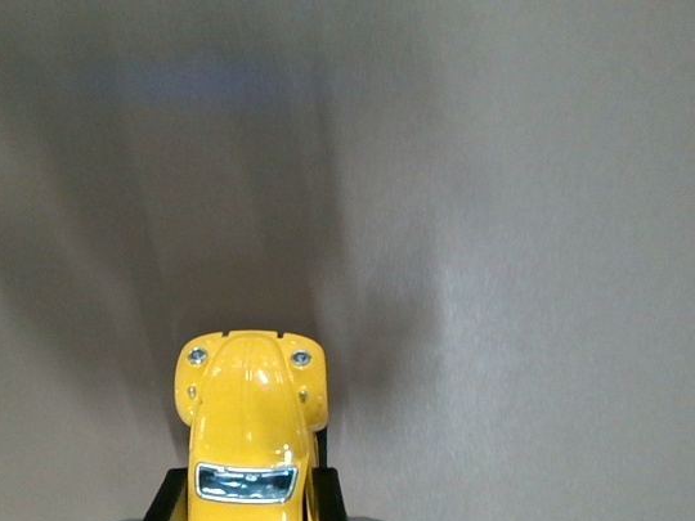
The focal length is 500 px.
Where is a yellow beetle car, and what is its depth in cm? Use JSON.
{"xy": [250, 386], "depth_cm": 13.7}
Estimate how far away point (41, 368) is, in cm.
16.8
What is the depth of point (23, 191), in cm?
15.2
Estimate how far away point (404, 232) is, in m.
0.143
